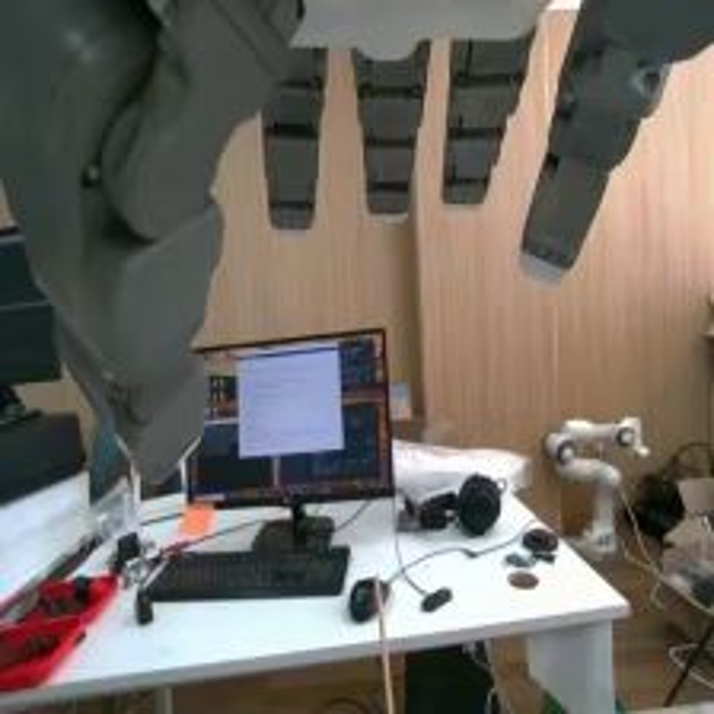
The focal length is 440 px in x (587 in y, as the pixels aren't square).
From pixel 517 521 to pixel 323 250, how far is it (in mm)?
2047

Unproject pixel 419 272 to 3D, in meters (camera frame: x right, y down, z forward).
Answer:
(0.356, -0.387, 2.712)

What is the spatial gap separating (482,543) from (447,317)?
1771mm

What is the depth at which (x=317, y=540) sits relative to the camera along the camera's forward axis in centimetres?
108.9

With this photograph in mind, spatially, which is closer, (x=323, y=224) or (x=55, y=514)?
(x=55, y=514)

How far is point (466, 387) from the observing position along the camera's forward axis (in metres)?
2.73

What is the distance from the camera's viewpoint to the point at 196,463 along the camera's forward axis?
115.3 centimetres

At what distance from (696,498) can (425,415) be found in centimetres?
145.5

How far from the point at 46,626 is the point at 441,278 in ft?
7.51

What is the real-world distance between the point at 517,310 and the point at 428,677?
80.53 inches

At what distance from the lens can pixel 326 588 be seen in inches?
35.41

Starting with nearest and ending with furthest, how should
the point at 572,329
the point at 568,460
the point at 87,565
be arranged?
the point at 87,565
the point at 568,460
the point at 572,329

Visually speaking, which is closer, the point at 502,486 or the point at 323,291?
the point at 502,486

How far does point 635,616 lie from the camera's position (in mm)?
2011

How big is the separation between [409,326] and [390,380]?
29.8cm

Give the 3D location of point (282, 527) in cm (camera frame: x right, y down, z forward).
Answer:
(-21.2, 34.7, 116.6)

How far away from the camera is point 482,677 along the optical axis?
3.373 feet

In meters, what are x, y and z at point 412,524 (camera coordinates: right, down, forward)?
(0.135, 0.335, 1.151)

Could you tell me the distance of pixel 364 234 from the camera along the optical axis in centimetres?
287.0

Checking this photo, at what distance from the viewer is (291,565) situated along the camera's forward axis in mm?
982

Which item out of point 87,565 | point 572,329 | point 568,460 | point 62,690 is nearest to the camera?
point 62,690

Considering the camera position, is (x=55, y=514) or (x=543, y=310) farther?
(x=543, y=310)

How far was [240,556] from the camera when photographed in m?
1.04
